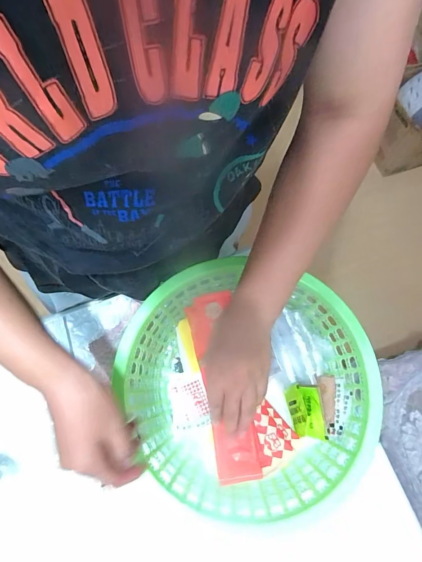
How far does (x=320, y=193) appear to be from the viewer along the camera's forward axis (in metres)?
0.323

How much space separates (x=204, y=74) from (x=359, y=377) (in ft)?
1.281

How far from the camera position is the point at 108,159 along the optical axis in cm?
21.7

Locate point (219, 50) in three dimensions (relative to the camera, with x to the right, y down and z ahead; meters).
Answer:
(0.005, -0.126, 0.181)

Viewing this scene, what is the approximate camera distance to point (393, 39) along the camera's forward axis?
0.793ft

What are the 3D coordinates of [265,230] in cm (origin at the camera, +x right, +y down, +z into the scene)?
(5.8, -5.4, 35.5)

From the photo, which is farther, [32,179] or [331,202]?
[331,202]

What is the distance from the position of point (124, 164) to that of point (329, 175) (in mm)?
195

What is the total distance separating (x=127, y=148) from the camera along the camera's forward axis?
215 mm

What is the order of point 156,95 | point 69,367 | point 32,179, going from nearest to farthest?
point 156,95, point 32,179, point 69,367

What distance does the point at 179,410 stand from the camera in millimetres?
473

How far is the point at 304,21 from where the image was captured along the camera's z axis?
191mm

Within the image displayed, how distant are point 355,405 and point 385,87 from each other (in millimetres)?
354

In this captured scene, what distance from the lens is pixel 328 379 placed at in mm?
457

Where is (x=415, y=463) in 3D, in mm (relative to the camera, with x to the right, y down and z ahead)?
(453, 405, 737)

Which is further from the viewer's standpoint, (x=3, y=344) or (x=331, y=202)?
(x=331, y=202)

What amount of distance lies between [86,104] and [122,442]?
296 mm

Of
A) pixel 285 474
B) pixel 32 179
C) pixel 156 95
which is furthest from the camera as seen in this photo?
pixel 285 474

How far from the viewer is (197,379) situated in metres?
0.484

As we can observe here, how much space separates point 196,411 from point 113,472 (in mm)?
168

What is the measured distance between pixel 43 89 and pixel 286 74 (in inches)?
5.74

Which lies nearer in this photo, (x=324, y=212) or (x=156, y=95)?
(x=156, y=95)

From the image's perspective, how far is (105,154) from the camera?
21.2 cm
